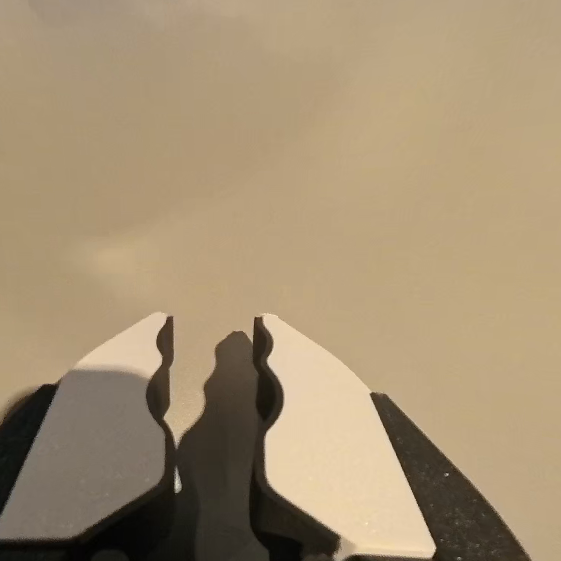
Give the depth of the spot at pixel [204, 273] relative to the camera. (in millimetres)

174

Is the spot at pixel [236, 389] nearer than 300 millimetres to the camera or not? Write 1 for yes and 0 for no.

1

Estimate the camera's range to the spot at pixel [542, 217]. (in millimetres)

240

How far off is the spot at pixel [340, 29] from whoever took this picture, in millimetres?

276

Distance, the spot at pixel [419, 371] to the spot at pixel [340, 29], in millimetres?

210

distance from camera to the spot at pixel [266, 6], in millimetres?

270

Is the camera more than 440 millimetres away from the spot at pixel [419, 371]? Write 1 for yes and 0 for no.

0

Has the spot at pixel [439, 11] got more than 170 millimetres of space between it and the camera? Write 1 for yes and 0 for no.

1

